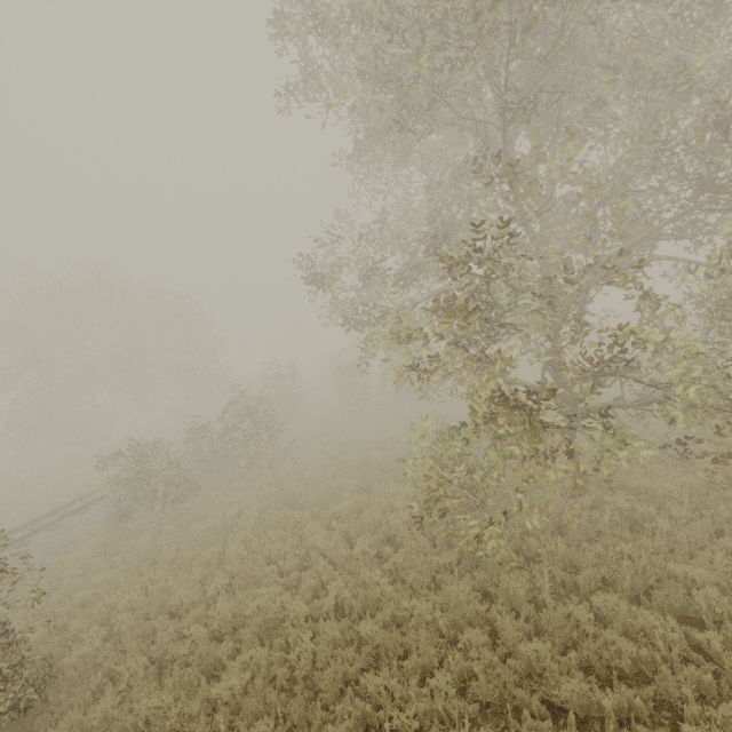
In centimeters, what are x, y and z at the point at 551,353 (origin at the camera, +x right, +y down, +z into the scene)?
(352, -23, 694)

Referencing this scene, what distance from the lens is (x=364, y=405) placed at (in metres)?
23.9

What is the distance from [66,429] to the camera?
26969mm

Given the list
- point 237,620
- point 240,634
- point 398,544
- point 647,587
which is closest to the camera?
point 647,587

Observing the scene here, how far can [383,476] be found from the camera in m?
13.1

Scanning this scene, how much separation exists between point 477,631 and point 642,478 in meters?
5.88

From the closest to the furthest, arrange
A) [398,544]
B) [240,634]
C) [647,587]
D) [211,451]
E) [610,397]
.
[647,587], [240,634], [398,544], [610,397], [211,451]

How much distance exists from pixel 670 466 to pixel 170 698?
1266cm

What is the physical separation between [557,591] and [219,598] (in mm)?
7312

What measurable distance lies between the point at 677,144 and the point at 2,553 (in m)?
22.8

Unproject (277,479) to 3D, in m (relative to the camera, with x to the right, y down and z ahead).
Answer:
(-3.64, 4.67, 15.03)

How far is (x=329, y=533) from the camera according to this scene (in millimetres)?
10328

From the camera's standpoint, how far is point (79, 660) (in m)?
7.47

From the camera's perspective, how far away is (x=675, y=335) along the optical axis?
24.2 meters

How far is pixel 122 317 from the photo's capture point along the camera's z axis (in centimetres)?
3080

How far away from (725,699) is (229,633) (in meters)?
8.54

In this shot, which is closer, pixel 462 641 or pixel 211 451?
pixel 462 641

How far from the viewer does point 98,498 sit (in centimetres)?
1630

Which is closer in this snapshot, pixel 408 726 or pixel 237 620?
pixel 408 726

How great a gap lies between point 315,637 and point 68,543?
38.5ft

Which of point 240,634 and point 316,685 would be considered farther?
point 240,634

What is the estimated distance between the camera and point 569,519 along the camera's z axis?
8258 mm
